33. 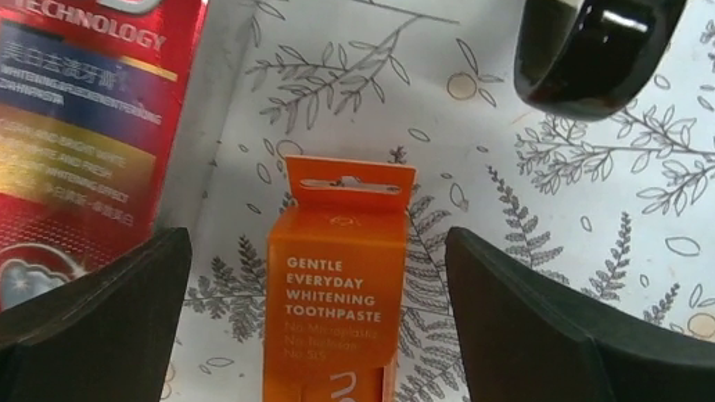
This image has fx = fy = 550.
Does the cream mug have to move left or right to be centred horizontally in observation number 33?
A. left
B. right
A. left
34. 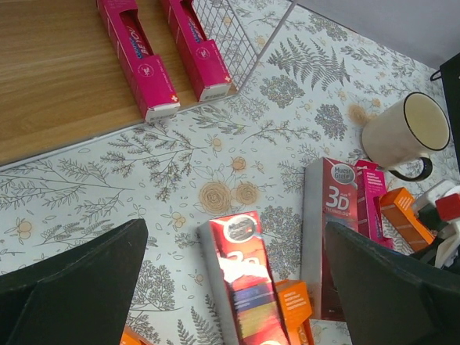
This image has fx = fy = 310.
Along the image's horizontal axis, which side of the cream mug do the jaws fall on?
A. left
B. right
A. left
